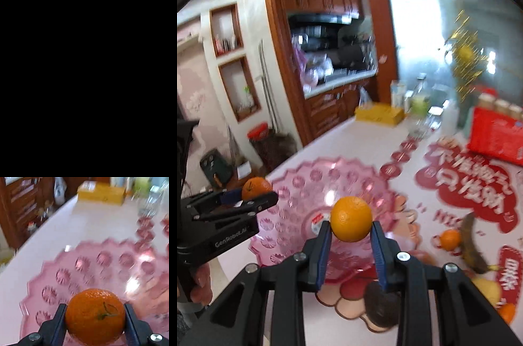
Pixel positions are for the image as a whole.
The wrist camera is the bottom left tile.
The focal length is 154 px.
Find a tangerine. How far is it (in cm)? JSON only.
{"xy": [95, 317], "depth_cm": 9.2}
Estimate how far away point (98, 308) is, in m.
0.093
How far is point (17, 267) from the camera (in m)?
0.331
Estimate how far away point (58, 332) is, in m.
0.084
